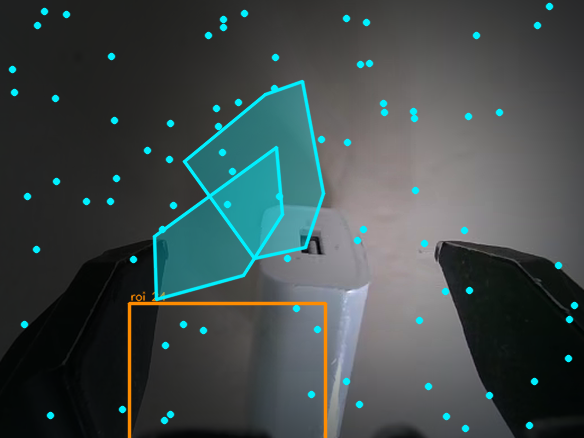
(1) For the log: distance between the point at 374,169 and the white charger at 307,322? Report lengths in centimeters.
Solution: Approx. 5.0 centimeters
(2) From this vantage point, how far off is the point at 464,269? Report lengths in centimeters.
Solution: Approx. 10.0 centimeters
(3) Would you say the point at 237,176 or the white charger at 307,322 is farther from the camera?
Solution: The point at 237,176
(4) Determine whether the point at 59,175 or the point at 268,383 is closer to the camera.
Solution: The point at 268,383
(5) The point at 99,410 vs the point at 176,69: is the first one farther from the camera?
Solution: No
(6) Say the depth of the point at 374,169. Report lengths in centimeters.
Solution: Approx. 12.1 centimeters
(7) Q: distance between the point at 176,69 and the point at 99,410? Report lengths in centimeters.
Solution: Approx. 7.8 centimeters
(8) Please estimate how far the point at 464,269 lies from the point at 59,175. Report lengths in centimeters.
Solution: Approx. 10.6 centimeters
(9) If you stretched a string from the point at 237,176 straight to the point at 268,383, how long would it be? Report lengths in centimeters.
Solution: Approx. 5.3 centimeters
